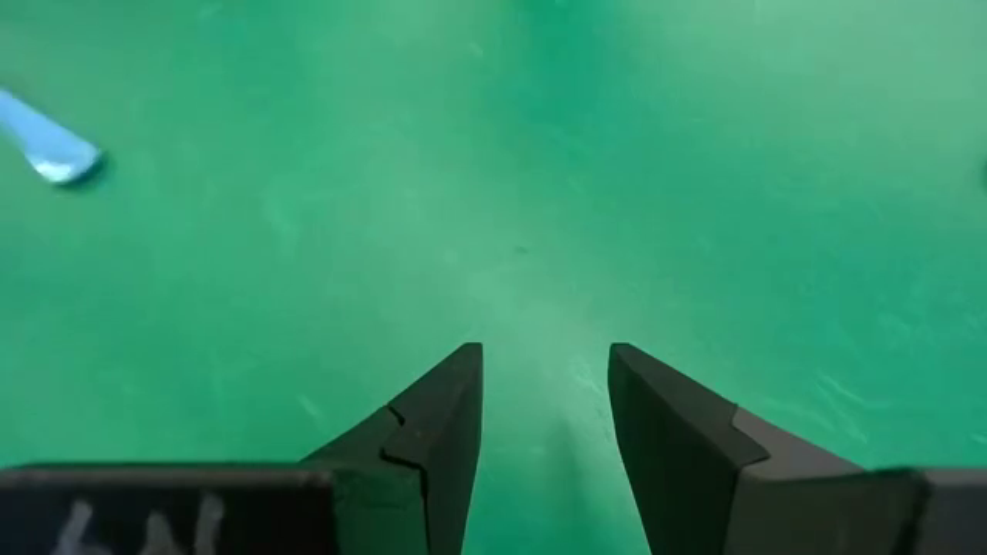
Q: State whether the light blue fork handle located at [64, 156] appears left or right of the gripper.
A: Easy: left.
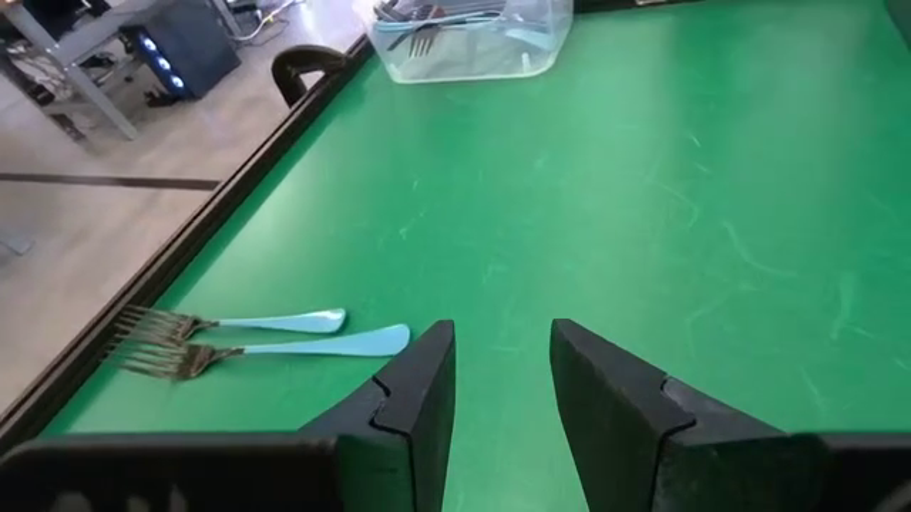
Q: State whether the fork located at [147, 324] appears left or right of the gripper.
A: Easy: left.
